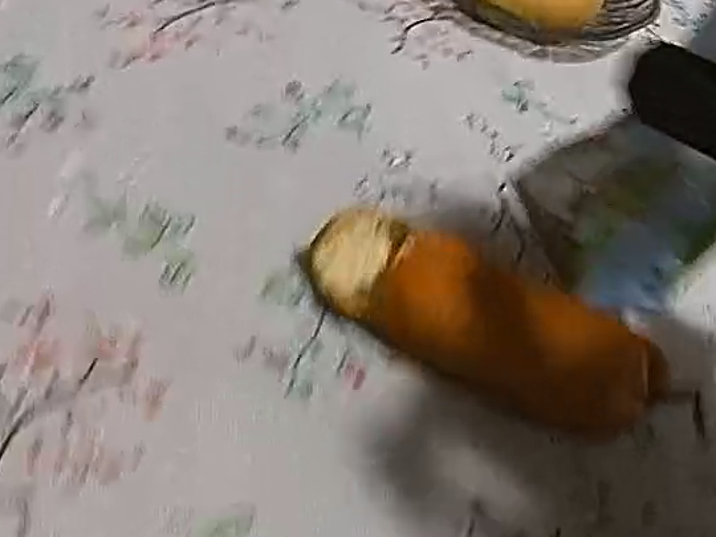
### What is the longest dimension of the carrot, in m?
0.097

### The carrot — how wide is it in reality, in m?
0.034

